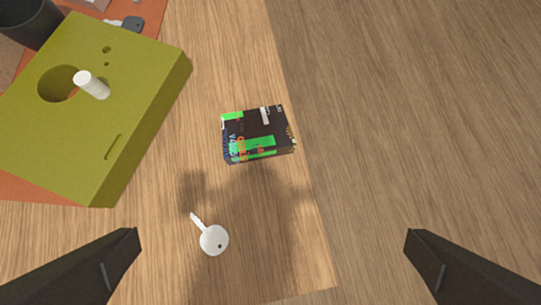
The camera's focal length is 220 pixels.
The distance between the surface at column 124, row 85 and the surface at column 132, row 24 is 12 cm.
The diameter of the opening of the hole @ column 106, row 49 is 1 cm.
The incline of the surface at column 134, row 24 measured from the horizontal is 1°.
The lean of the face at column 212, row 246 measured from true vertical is 90°.
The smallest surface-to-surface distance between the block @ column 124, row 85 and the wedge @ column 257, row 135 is 6 cm.
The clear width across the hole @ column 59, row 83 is 5 cm.
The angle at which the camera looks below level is 74°.
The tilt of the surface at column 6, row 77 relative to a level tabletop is 90°.
